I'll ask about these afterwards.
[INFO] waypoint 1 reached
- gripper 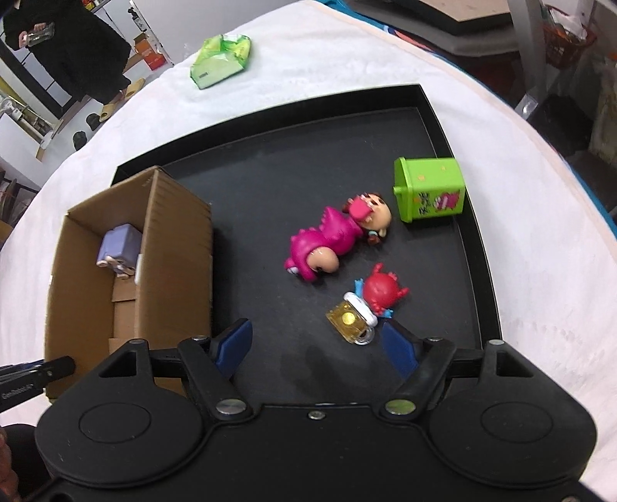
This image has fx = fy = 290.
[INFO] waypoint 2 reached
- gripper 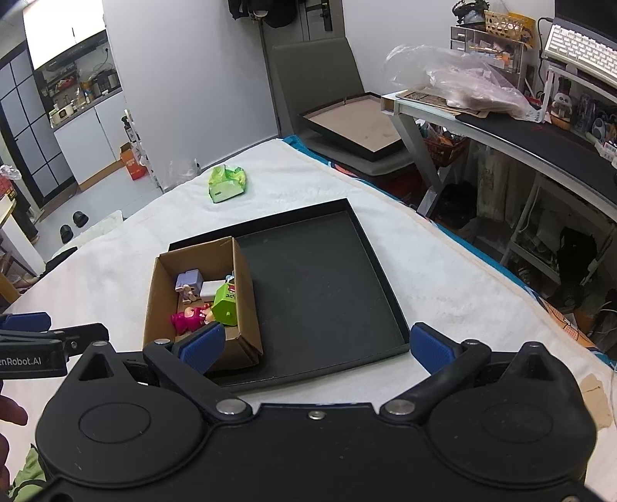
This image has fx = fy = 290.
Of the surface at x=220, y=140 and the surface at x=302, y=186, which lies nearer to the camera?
surface at x=302, y=186
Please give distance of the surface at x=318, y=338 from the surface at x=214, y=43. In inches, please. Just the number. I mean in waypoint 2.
71.1
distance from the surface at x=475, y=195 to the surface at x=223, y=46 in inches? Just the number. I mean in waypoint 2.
65.4
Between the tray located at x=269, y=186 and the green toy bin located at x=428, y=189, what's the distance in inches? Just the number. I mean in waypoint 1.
6.4
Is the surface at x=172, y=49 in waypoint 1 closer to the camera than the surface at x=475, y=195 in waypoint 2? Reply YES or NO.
NO
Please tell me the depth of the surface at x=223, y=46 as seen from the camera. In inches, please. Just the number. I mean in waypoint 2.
54.7
